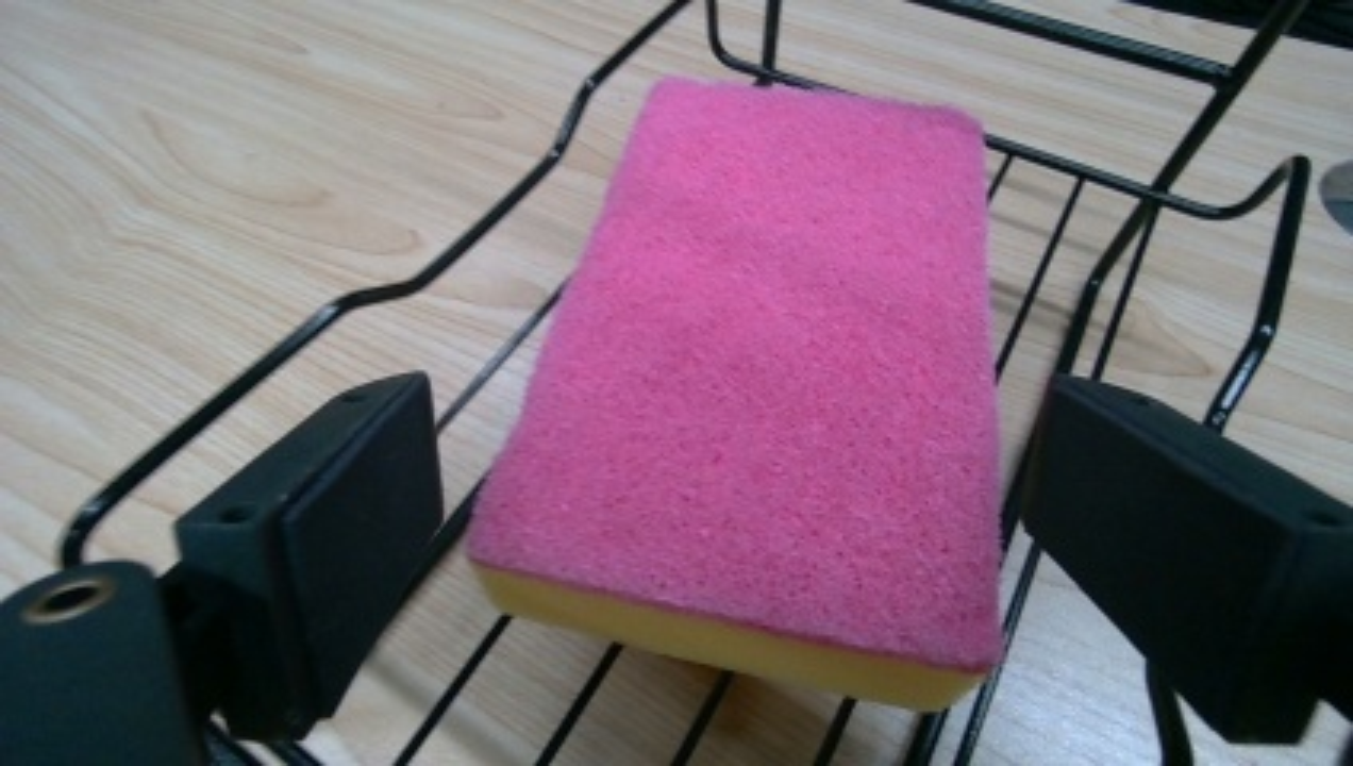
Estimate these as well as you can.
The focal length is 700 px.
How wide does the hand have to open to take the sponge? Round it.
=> 6 cm
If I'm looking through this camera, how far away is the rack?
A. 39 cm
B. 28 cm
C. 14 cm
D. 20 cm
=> D
